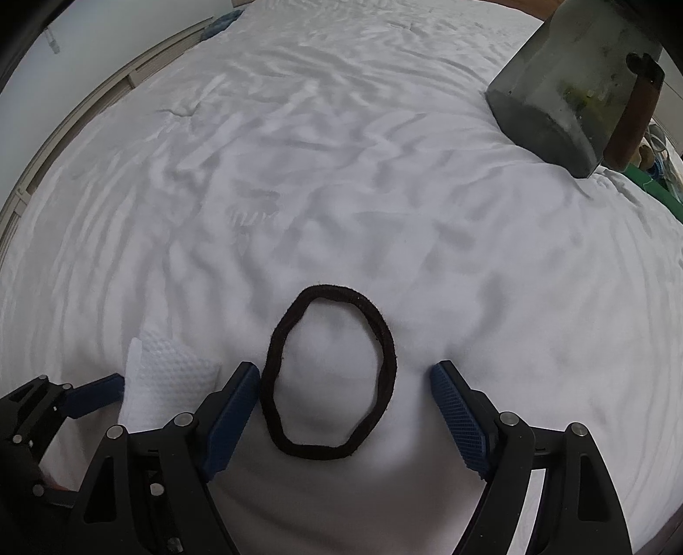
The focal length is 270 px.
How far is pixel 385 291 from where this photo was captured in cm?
13.7

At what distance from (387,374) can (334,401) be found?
0.088 ft

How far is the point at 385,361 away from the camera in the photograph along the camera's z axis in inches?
4.67

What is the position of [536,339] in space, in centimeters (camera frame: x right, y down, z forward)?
(10.3, 3.1, 11.4)

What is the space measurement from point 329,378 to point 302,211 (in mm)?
102

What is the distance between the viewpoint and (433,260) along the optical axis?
14.2 cm

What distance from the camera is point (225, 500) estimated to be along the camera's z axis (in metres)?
0.096

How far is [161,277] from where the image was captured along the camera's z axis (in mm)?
159

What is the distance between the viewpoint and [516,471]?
0.148 feet

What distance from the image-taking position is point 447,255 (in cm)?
14.2

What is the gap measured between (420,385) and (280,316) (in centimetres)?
7.7

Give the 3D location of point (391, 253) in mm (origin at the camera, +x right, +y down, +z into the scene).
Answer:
(27, -13, 147)

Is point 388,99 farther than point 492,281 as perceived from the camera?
Yes

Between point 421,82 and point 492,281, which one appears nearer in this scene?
point 492,281

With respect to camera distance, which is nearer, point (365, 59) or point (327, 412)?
point (327, 412)

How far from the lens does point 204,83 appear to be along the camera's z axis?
31.2cm

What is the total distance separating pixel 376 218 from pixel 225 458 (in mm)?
143
